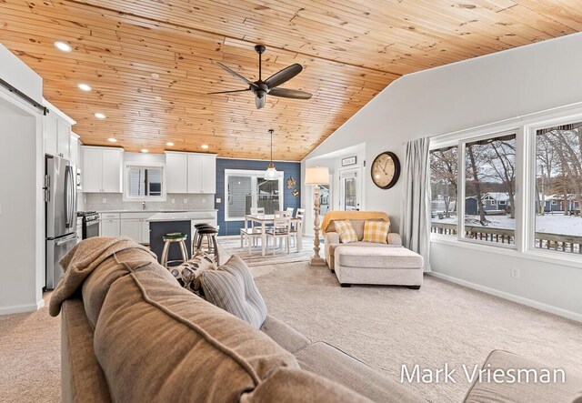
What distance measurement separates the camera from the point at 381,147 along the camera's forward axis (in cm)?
523

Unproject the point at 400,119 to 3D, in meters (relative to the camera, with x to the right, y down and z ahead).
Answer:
(1.83, -1.37, 4.78)

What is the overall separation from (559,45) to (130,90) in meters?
5.40

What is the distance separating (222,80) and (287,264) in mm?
3159

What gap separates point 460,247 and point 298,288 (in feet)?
7.50

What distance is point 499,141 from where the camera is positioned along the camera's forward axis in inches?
140

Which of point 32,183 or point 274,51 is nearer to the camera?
point 32,183

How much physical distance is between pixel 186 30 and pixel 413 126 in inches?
137

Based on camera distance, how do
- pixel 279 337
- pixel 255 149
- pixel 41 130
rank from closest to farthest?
1. pixel 279 337
2. pixel 41 130
3. pixel 255 149

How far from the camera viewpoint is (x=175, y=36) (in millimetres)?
3311

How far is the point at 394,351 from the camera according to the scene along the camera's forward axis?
2.18 m

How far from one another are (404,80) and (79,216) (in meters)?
5.82

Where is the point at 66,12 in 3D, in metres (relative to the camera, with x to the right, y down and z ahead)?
(-2.23, -1.88, 2.84)

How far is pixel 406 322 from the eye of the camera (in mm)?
2686

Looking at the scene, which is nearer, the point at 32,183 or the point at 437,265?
the point at 32,183

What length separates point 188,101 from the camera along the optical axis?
4.88m

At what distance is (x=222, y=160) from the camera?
8.01 meters

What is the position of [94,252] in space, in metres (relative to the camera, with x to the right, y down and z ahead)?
(-0.83, 0.22, 1.21)

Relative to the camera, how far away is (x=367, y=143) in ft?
18.3

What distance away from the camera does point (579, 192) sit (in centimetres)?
284

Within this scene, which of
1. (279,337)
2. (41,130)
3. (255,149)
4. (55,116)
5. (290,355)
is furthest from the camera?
(255,149)

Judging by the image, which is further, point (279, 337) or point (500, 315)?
point (500, 315)

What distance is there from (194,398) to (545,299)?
3.86 metres
